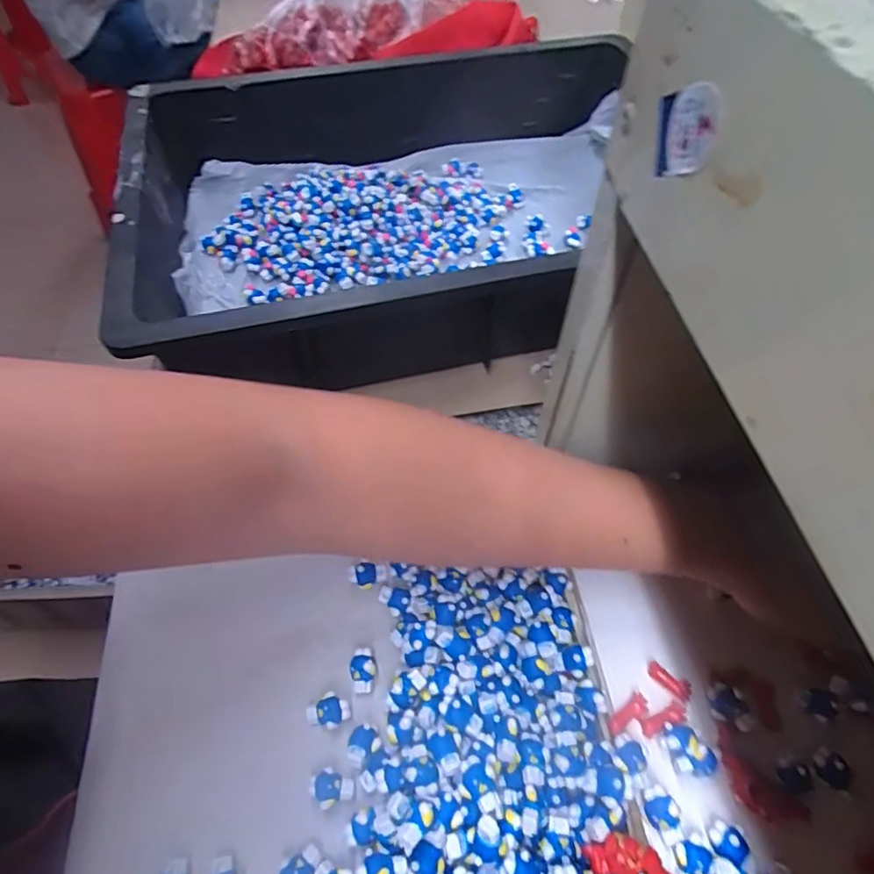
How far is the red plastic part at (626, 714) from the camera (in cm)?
27.2
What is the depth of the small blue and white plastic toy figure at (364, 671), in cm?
29.7
